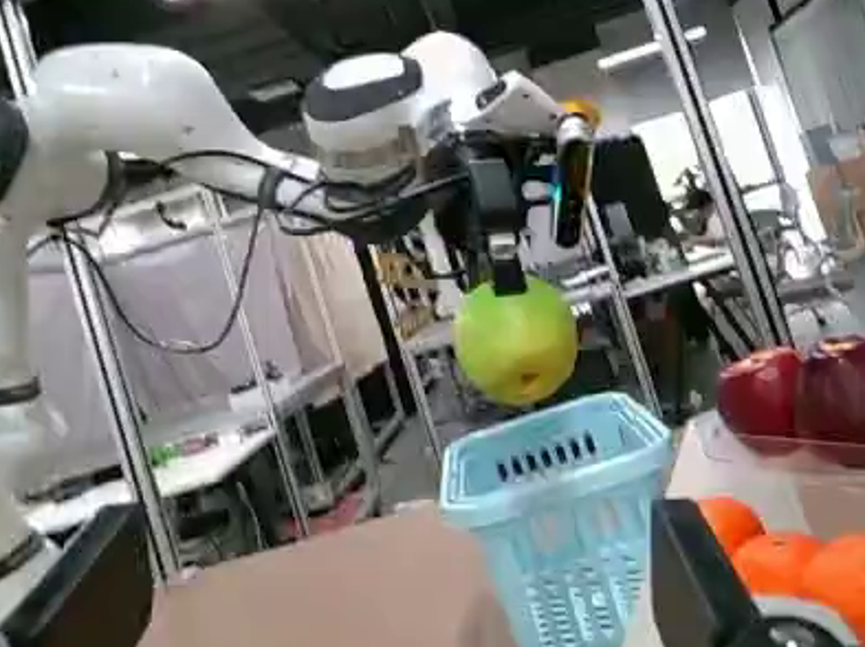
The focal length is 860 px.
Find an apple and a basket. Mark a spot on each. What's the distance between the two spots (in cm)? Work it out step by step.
Apple: pixel (756, 392), depth ≈ 63.0 cm
Basket: pixel (555, 487), depth ≈ 76.5 cm
Gap in the image plane ≈ 17.5 cm
Depth gap = 76.5 − 63.0 = 13.5 cm
Straight-line distance = √(gap in the image plane² + depth gap²) = √(17.5² + 13.5²) = 22.1 cm
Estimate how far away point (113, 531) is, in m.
0.13
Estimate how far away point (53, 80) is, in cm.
74.9
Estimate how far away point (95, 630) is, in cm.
11.7
